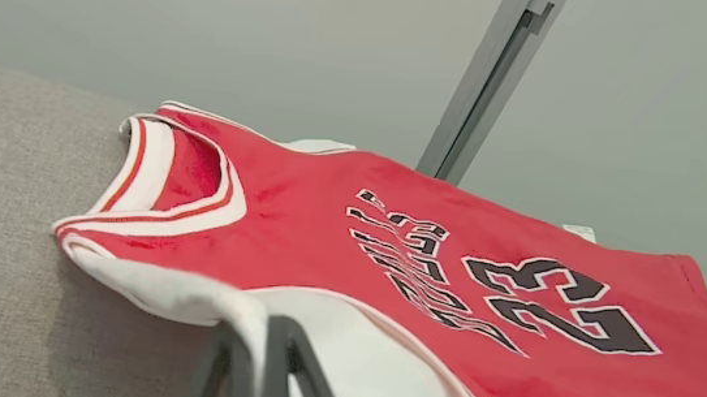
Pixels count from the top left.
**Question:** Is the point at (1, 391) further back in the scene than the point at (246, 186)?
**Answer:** No.

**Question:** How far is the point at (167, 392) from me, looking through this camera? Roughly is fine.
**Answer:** 21 cm.

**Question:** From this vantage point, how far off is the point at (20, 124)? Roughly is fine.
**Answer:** 35 cm.

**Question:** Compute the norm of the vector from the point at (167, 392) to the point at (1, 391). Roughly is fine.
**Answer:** 5 cm.

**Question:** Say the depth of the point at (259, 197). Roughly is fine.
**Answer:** 36 cm.

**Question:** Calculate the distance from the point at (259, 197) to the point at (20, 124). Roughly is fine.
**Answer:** 14 cm.

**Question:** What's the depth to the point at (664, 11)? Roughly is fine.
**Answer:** 80 cm.

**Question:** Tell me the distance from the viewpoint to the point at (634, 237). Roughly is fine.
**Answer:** 93 cm.

